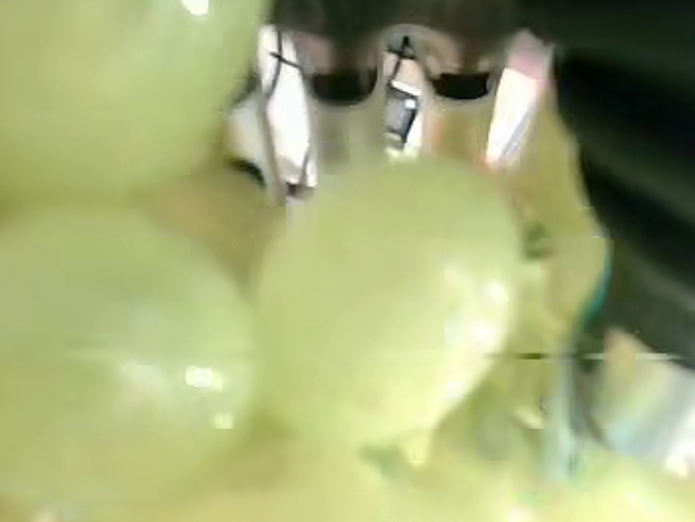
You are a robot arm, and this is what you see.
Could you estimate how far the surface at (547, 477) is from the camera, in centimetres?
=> 11.1 centimetres.
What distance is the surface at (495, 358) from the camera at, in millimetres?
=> 109 millimetres.
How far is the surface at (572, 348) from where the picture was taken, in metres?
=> 0.131 metres.
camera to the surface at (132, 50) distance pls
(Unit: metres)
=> 0.068 metres.
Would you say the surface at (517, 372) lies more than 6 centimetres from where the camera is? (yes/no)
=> Yes.
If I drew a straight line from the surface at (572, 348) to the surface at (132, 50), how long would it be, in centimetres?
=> 10.2 centimetres.
